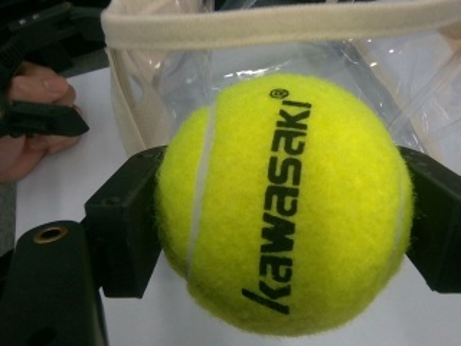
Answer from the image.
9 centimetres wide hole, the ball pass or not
Yep.
